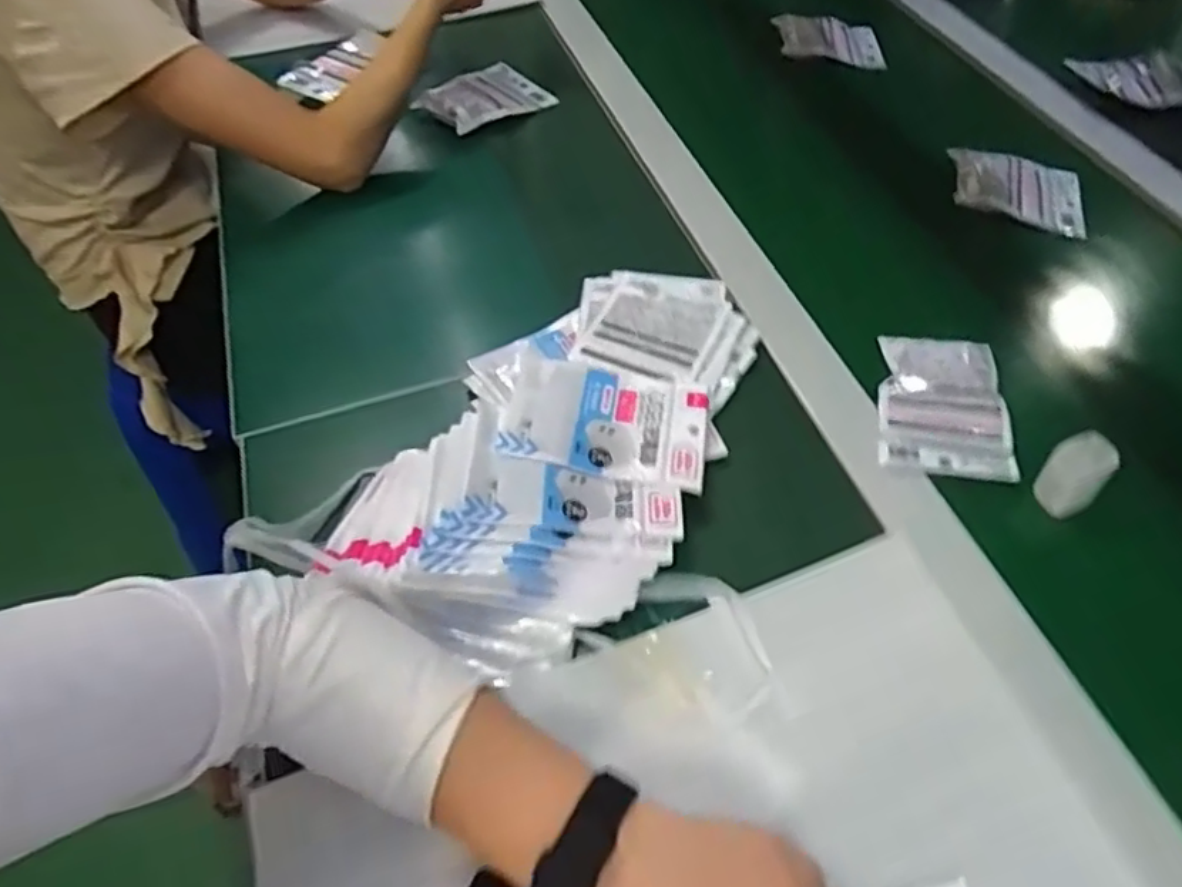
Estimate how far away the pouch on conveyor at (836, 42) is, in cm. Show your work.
Edge pixels: (777, 31), (880, 47)
Physical size ≈ 13.1 cm
Size in pixels = sqrt((880 - 777)^2 + (47 - 31)^2) = 104 px
Focal length ≈ 810 px
Distance = focal length * physical size / size in pixels = 810 * 13.1 / 104 = 102.0 cm
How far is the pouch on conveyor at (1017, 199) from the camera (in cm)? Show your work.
Edge pixels: (948, 151), (1085, 237)
Physical size ≈ 16.3 cm
Size in pixels = sqrt((1085 - 948)^2 + (237 - 151)^2) = 162 px
Distance = focal length * physical size / size in pixels = 810 * 16.3 / 162 = 81.5 cm
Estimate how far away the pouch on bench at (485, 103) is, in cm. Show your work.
Edge pixels: (411, 105), (557, 99)
Physical size ≈ 15.9 cm
Size in pixels = sqrt((557 - 411)^2 + (105 - 99)^2) = 146 px
Distance = focal length * physical size / size in pixels = 810 * 15.9 / 146 = 88.2 cm
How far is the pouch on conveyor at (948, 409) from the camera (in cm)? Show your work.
Edge pixels: (949, 340), (949, 477)
Physical size ≈ 10.4 cm
Size in pixels = 477 - 340 = 137 px
Distance = focal length * physical size / size in pixels = 810 * 10.4 / 137 = 61.5 cm
